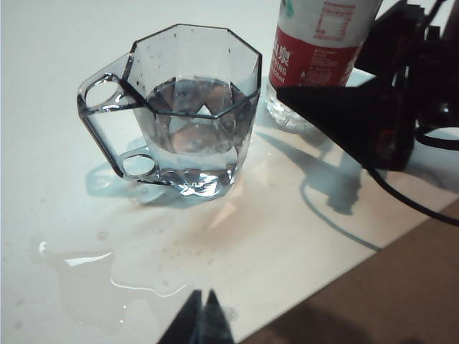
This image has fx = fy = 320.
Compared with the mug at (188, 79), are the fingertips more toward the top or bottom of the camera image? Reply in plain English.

The fingertips are closer to the bottom edge than the mug at (188, 79).

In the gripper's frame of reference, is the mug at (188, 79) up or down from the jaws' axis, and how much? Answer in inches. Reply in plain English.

The gripper should go 1.0 in up.

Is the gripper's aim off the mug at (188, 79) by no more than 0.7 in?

no

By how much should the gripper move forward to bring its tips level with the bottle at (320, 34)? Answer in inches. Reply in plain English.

6.7 in along the approach axis.

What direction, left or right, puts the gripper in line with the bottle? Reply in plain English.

The answer is right.

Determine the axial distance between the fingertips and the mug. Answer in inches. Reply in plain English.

6.6 in or so.

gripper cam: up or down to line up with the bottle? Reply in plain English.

Direction: up.

